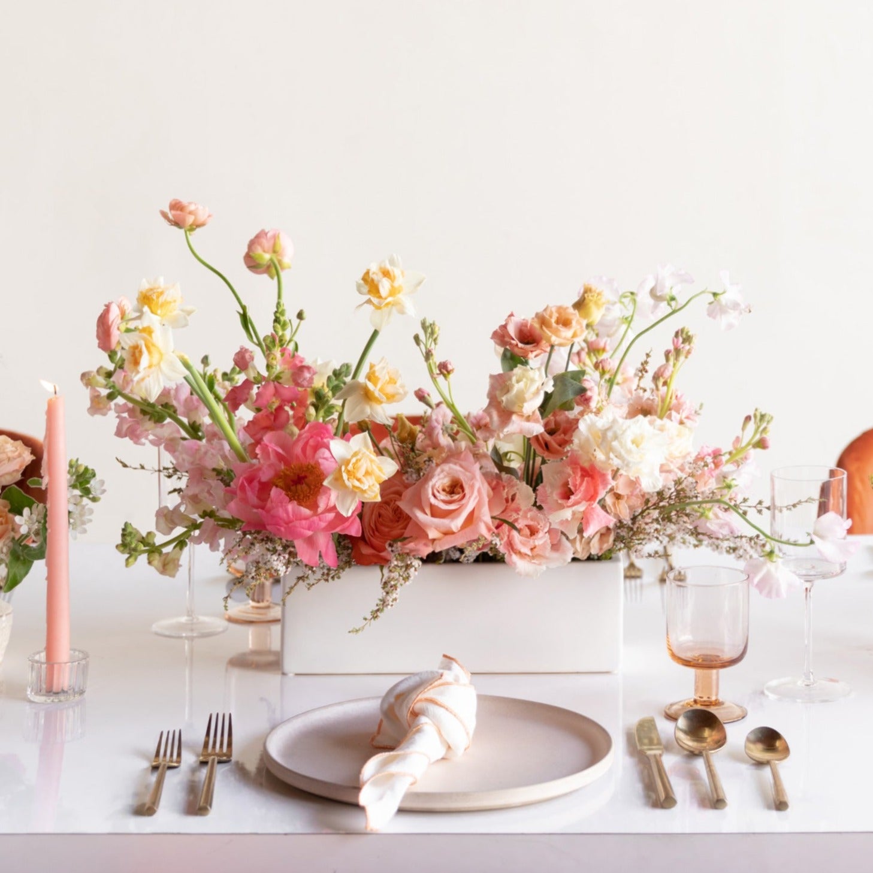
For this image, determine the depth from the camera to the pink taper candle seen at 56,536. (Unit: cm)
About 164.8 cm
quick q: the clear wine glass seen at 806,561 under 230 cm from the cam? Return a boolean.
True
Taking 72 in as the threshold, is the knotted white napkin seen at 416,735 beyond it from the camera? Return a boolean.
False
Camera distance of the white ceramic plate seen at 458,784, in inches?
About 57.5 in
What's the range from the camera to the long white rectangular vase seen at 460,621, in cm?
About 173.1 cm
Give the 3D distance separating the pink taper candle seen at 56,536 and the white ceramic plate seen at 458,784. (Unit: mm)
About 435 mm
